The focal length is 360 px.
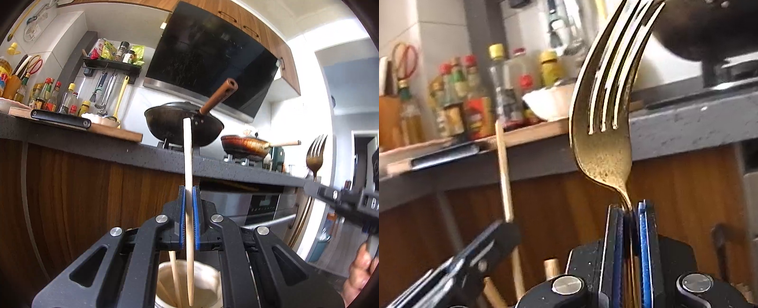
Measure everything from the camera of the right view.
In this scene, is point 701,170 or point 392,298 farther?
point 392,298

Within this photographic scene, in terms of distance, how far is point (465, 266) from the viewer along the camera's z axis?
0.617 ft

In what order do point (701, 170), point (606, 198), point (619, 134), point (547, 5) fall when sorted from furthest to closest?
point (547, 5), point (606, 198), point (701, 170), point (619, 134)

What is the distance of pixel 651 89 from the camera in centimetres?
92.6

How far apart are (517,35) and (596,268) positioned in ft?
3.717

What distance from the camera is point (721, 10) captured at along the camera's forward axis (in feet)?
1.456

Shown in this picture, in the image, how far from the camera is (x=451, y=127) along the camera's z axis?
2.974 feet

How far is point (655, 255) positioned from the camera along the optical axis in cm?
9.1

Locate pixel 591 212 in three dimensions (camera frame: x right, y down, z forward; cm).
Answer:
(2.8, 7.4, 44.9)

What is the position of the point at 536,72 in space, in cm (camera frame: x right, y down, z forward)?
(-9.9, -24.0, 104.2)

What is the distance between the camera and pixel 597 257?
9.5 centimetres

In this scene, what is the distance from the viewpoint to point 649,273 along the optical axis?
86 mm

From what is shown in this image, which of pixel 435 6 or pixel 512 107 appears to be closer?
pixel 512 107

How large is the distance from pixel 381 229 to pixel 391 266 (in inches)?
2.23

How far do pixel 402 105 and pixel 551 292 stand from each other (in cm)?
97.1

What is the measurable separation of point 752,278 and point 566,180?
261 mm

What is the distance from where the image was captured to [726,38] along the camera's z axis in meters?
0.487

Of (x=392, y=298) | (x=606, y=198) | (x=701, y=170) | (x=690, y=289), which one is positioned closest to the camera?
(x=690, y=289)

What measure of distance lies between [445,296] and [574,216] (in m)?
0.315

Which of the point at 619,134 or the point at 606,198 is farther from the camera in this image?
the point at 606,198

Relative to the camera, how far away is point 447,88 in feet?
3.029

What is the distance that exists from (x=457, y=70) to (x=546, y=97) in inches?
16.96

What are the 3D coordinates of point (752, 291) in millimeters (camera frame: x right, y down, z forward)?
(212, 170, 364)
